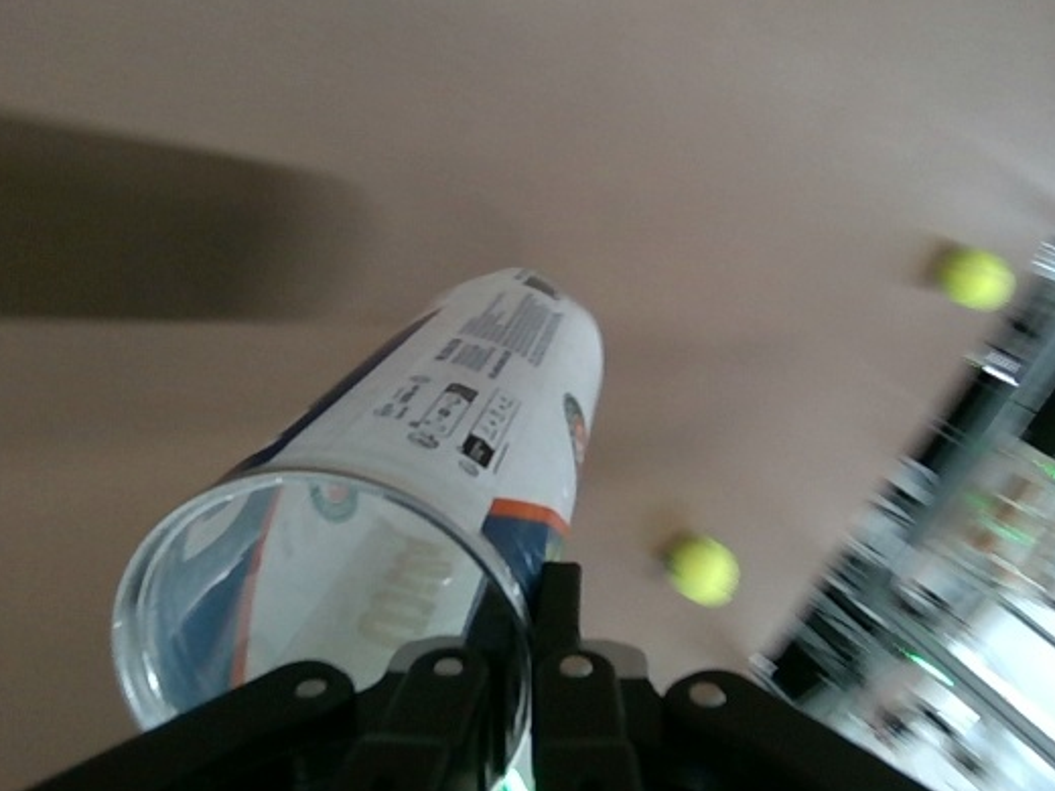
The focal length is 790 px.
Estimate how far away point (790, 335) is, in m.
0.752
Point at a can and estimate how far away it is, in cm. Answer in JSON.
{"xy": [362, 530], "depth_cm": 20.5}
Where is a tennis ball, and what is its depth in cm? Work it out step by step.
Location: (700, 564)
Endpoints: (668, 570), (737, 570)
Apparent size = 737 - 668 = 69 px
Actual size ≈ 7.4 cm
Depth = focal length * actual size / apparent size = 790 * 7.4 / 69 = 84.7 cm
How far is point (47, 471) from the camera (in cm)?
33.9
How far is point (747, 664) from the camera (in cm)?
138.9
